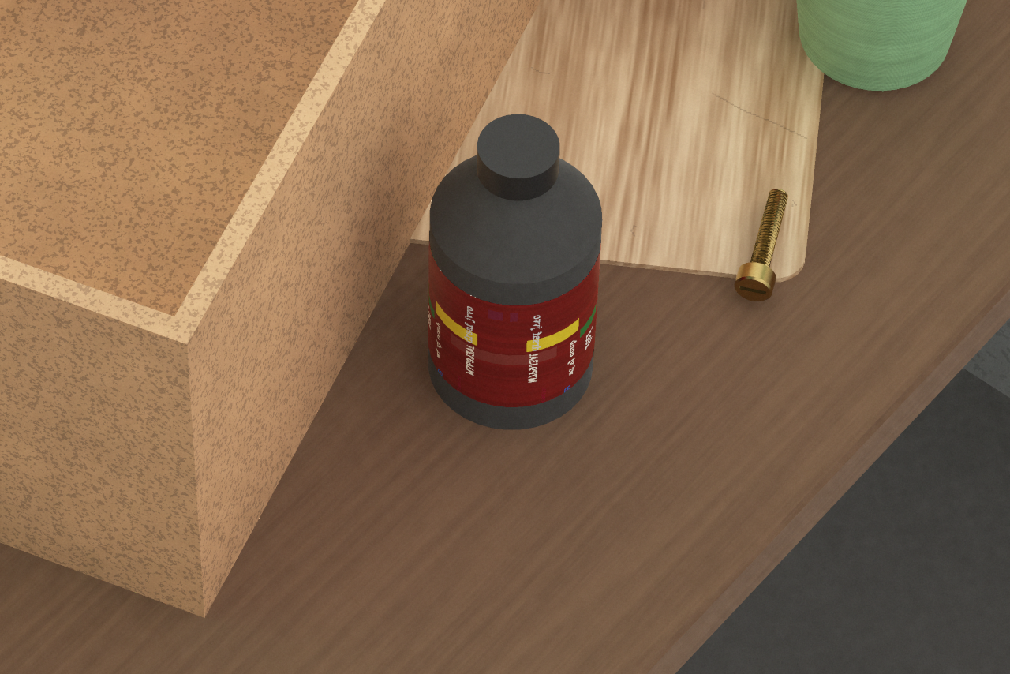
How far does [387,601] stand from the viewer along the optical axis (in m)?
1.598

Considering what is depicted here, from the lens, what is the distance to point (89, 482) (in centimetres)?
155.0

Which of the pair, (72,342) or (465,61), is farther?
(465,61)

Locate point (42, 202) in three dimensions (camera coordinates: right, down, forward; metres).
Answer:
(-0.183, -0.053, 1.702)

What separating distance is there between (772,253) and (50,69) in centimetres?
30.4

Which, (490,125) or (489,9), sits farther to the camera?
(489,9)

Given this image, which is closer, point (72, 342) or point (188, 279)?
point (72, 342)

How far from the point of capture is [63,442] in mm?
1536

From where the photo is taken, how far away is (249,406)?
5.102 ft

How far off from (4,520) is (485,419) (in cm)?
18.8

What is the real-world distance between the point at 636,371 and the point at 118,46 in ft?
0.856

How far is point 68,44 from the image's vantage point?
1.751 m

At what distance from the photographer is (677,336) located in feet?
5.490

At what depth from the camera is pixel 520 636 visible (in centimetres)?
159.0

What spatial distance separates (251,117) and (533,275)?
0.206 meters

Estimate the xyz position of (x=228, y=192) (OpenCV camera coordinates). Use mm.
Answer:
(-110, -57, 1707)

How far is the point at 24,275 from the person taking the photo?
57.92 inches
